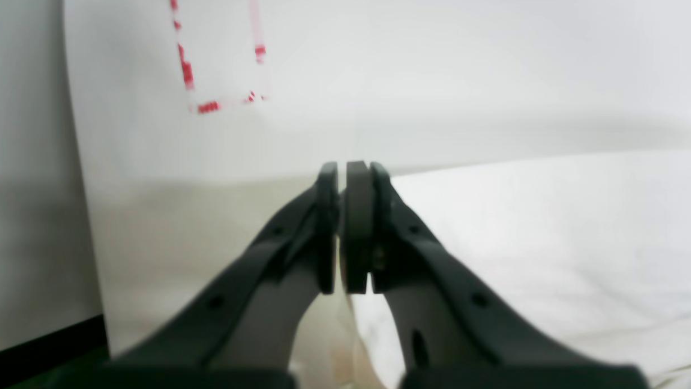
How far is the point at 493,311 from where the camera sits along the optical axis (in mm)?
60

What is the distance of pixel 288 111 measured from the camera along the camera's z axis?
26.6 centimetres

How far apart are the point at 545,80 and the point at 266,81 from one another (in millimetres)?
216

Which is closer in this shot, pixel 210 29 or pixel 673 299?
pixel 673 299

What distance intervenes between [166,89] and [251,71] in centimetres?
9.6

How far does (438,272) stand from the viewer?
0.07 metres

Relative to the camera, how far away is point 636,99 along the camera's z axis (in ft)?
0.62

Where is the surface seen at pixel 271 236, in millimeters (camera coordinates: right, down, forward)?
(-20, 11, 84)

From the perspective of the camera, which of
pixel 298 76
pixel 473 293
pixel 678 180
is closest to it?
pixel 473 293

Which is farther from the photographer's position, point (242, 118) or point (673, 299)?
point (242, 118)

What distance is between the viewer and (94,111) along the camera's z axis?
1.101 ft

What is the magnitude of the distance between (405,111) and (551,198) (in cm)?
12.0

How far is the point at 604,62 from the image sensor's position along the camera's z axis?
0.640 ft

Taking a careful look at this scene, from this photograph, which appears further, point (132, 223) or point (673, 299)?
point (132, 223)

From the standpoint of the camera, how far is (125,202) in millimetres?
324

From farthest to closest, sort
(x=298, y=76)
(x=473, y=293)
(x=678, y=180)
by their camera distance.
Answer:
(x=298, y=76), (x=678, y=180), (x=473, y=293)

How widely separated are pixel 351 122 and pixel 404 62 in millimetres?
61

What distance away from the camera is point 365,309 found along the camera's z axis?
0.818 ft

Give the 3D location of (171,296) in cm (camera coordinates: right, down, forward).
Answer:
(-17.7, 10.3, 31.0)

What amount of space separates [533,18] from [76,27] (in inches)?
18.01

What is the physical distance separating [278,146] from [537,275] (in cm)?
22.6

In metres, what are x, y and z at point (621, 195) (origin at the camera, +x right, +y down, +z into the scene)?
(0.179, 0.000, 0.193)

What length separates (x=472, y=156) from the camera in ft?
0.73
